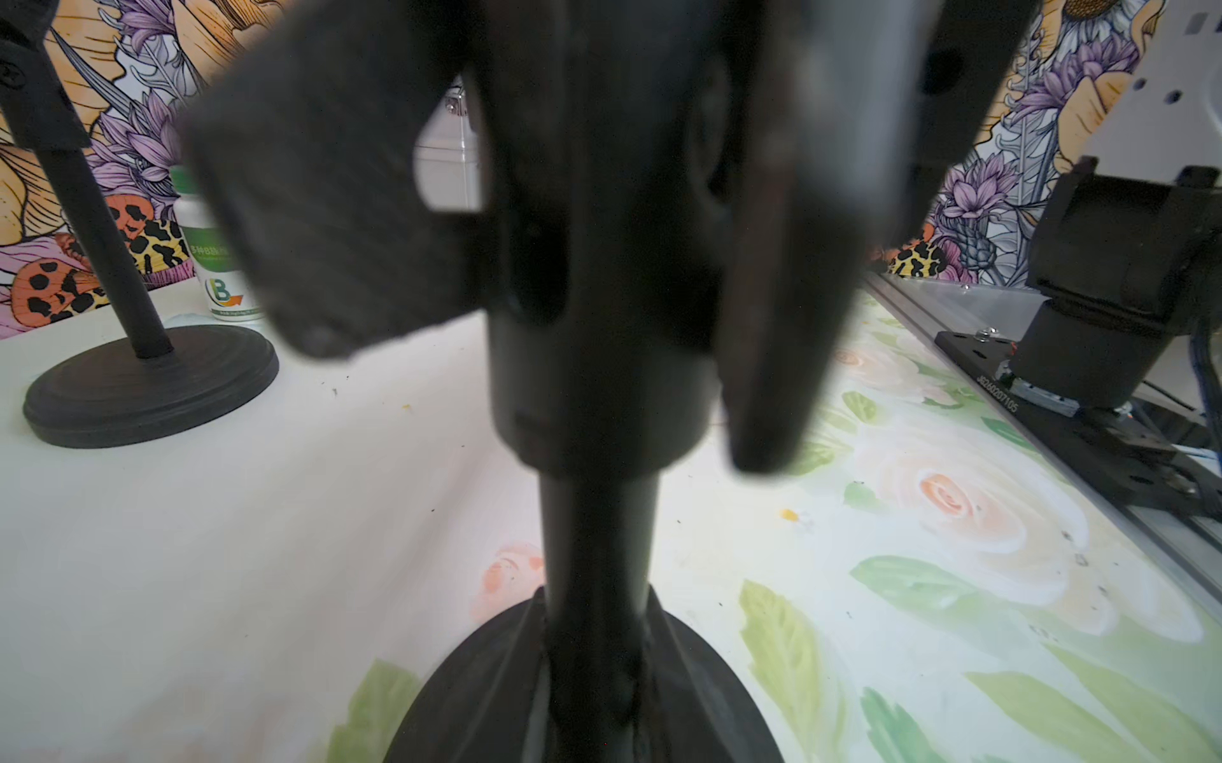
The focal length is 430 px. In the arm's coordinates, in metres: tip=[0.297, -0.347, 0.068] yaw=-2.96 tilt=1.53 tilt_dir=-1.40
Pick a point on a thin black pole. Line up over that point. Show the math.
Thin black pole: at (142, 329)
Spot straight below the gripper: below the picture
Error right in the picture ≈ -0.274 m
Error up in the picture ≈ 0.180 m
Picture right, in the arm's axes = (cos(yaw), sin(yaw)) = (cos(-2.96), sin(-2.96)) = (-0.984, -0.181)
Picture up, in the arm's axes = (-sin(yaw), cos(yaw)) = (0.181, -0.984)
Move = error right · picture right + error up · picture up = -0.274 · (-0.984, -0.181) + 0.180 · (0.181, -0.984) = (0.302, -0.128) m
Target = tip + move = (0.297, -0.347) + (0.302, -0.128) = (0.599, -0.475) m
Distance to move = √(0.302² + (-0.128)²) = 0.328 m
Lined up already (within 0.02 m)? 0.328 ≥ 0.02, so no
